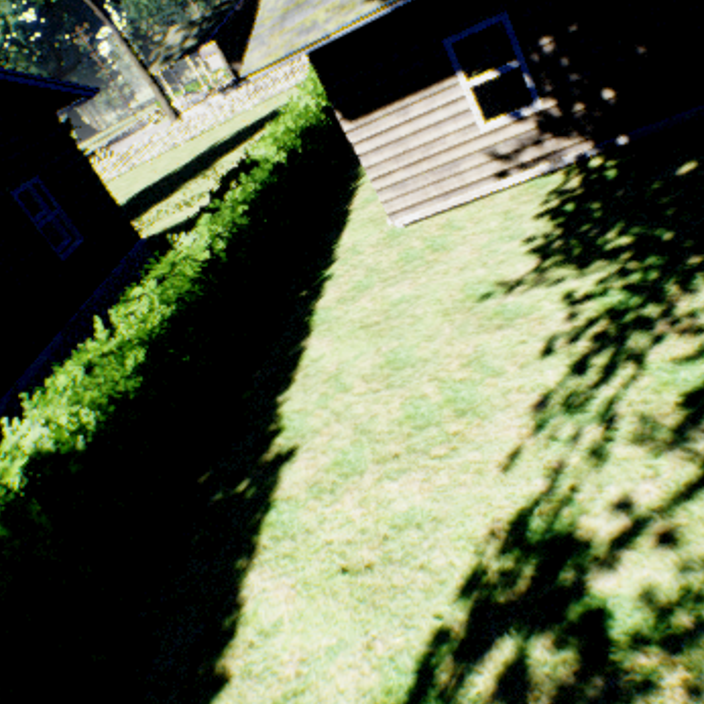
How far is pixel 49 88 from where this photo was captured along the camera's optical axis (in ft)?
44.5

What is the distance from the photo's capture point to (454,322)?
814 centimetres

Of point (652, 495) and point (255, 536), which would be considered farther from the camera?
point (255, 536)

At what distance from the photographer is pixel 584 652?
4343 mm

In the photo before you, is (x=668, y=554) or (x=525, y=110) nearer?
(x=668, y=554)

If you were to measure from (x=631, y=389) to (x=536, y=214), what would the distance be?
429cm

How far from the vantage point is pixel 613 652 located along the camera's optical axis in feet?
14.0

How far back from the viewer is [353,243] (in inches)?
474

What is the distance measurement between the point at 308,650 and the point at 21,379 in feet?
25.4

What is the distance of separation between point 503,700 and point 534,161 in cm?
817

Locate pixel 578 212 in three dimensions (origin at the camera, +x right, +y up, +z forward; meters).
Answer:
(3.18, 1.97, 8.82)

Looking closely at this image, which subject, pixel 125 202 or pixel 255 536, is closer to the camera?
pixel 255 536

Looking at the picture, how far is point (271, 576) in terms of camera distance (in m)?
6.26

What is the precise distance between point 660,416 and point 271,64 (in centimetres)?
687

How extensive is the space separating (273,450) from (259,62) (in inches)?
216

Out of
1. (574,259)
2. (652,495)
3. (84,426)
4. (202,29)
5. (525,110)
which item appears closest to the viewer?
(652,495)

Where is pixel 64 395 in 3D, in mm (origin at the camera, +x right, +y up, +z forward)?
(-3238, -445, 7606)

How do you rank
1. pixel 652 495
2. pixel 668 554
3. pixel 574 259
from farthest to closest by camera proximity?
pixel 574 259
pixel 652 495
pixel 668 554

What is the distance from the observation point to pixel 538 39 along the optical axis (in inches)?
358

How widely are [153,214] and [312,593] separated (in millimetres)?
21101

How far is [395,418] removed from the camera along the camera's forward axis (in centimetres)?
719

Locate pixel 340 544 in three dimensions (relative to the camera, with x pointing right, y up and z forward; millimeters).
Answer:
(-90, -1682, 6139)

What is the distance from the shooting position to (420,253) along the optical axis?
1026 centimetres
